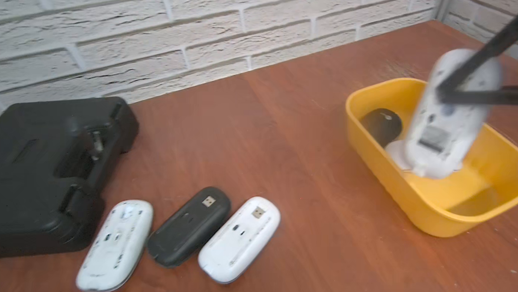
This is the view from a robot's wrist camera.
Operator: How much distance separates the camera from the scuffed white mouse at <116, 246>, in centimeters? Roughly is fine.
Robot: ~30 cm
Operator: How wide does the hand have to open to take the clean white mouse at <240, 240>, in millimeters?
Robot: ~54 mm
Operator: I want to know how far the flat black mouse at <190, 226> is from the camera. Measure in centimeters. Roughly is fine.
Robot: ~31 cm
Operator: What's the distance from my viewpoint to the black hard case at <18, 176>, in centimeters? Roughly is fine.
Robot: ~31 cm
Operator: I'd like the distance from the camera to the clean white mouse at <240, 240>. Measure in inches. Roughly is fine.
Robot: ~12 in
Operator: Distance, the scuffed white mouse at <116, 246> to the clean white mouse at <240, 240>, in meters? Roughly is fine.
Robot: ~0.15 m
